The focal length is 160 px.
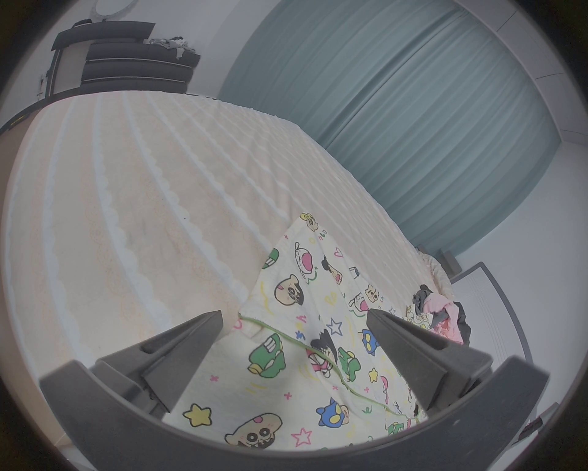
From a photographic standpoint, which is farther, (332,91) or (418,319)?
(332,91)

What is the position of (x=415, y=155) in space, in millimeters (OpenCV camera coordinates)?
(1034, -674, 1051)

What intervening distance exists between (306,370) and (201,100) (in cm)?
77.7

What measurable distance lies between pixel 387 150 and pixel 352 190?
0.804 metres

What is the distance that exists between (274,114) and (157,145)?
1627mm

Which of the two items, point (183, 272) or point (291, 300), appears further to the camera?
point (291, 300)

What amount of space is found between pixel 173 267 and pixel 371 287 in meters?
0.345

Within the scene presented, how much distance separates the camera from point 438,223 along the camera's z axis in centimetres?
120.7

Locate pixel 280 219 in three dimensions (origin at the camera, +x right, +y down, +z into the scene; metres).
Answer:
(-0.023, -0.028, 0.276)

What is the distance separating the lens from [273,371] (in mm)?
118

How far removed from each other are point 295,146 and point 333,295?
0.654 m

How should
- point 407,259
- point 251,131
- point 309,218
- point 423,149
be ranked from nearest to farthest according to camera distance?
point 309,218
point 251,131
point 407,259
point 423,149

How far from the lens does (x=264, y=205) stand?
0.274 meters

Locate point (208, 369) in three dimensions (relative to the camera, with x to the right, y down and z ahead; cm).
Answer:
(-6.8, 10.8, 9.5)

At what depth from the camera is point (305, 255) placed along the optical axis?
0.821 feet

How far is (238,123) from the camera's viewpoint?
0.452 metres

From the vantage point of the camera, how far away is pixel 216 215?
20.0 centimetres

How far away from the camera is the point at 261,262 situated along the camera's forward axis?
20.0 cm

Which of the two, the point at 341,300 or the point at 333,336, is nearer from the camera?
the point at 333,336

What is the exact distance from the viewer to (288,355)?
0.135m

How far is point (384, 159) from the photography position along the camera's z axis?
1.186 m

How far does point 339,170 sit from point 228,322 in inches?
38.99

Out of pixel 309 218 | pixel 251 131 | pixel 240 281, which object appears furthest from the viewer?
pixel 251 131
